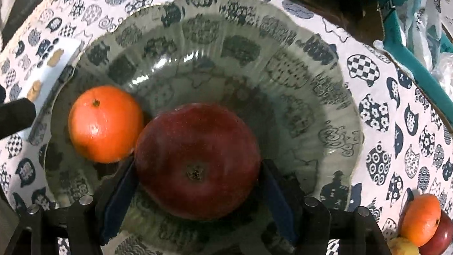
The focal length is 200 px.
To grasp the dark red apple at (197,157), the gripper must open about 66 mm.
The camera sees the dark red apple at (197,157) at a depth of 95 mm.
